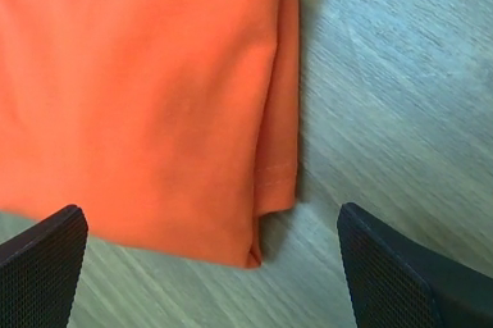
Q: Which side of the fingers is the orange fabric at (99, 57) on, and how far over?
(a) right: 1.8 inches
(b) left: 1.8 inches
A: (b) left: 1.8 inches
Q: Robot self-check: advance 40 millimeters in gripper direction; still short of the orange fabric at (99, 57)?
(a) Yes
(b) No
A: (a) Yes
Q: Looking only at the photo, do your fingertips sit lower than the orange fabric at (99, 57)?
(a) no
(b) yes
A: (b) yes
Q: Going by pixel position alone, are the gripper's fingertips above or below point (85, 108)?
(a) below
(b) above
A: (a) below
